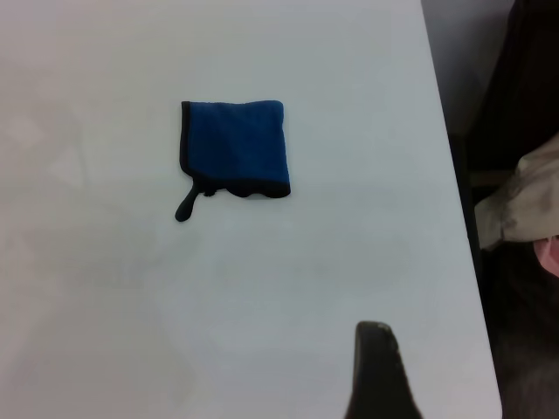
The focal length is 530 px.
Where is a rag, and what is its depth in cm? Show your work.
Location: (233, 147)
Endpoints: (180, 161), (286, 160)
Size in pixels = √((286 − 180)² + (161 − 160)²) = 106 px
Real size ≈ 11.1 cm
Distance from the camera = focal length × real size ÷ size in pixels = 530 × 11.1 ÷ 106 = 55.5 cm
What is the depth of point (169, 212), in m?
0.532
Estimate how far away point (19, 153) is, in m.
0.562
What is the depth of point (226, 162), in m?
0.554
